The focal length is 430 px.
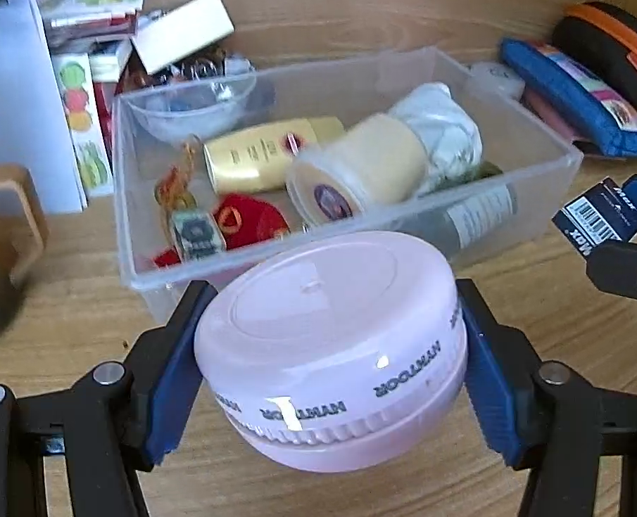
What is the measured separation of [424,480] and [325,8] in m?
0.37

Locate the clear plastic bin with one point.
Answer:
[559, 162]

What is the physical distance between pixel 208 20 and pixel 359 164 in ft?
0.52

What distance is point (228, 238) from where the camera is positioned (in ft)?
0.86

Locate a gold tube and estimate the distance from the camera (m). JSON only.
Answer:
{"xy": [263, 155], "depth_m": 0.285}

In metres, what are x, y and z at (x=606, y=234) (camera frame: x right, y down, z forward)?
(0.102, -0.004, 0.129)

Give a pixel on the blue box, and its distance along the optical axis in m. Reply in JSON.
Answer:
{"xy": [598, 215], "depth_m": 0.134}

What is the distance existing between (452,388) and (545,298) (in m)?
0.20

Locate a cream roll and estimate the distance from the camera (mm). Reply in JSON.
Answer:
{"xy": [355, 172], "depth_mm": 219}

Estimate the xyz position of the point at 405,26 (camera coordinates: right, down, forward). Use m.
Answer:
(0.087, -0.229, 0.380)

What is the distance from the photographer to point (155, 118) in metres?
0.27

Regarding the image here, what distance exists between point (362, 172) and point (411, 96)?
0.356ft

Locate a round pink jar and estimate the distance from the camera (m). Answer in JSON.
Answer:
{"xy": [331, 349], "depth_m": 0.082}

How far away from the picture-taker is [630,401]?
0.07 m

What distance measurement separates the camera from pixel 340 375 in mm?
79

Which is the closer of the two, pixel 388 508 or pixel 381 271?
pixel 381 271

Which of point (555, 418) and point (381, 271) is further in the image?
point (381, 271)

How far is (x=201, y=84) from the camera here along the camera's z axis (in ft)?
0.86

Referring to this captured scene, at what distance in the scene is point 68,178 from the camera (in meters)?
0.26

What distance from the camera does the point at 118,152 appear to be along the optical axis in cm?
20.9

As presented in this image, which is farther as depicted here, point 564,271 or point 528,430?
point 564,271

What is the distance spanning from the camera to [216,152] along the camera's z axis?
0.28 meters
